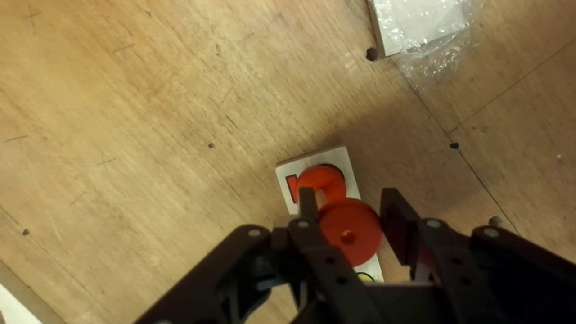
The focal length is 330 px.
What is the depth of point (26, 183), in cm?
25.7
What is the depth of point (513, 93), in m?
0.23
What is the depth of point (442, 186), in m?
0.25
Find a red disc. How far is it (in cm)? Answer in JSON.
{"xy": [348, 217], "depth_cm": 15.8}
